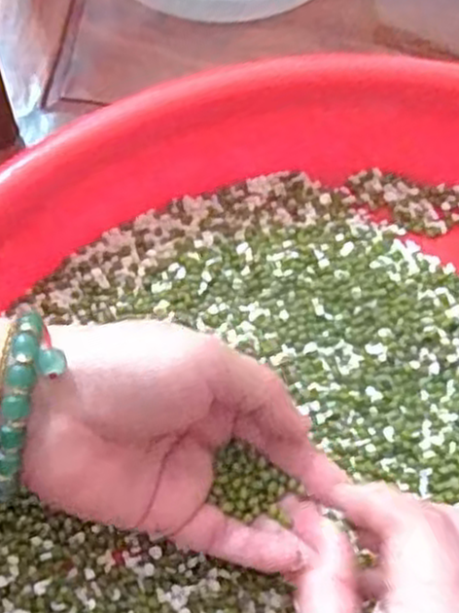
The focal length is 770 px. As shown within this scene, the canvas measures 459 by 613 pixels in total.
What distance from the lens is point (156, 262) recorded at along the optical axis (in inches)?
15.90

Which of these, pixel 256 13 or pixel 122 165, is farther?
pixel 256 13

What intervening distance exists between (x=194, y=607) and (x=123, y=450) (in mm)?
90

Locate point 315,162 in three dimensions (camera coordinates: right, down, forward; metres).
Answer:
(0.048, -0.081, 0.434)

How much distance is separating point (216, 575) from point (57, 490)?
0.324 feet

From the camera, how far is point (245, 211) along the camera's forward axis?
0.426m

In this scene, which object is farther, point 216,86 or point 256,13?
point 256,13

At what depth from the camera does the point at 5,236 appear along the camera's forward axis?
356mm

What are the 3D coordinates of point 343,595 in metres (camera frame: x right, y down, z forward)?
(0.037, 0.093, 0.264)

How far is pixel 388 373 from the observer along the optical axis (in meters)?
0.389

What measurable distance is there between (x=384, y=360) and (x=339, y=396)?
30mm

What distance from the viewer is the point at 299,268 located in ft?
1.329

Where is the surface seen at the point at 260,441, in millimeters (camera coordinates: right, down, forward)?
(12, 56, 332)

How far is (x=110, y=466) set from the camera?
0.291 metres

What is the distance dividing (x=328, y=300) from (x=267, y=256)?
0.038 metres

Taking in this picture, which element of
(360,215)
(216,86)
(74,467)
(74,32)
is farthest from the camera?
(74,32)

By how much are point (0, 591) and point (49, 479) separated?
0.285 feet

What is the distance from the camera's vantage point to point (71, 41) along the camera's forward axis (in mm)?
572

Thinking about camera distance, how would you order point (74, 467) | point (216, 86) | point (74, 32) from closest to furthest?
point (74, 467) < point (216, 86) < point (74, 32)

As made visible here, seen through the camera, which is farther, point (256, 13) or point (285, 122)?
point (256, 13)

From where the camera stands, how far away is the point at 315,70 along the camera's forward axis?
383mm

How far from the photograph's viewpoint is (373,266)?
41.2 cm
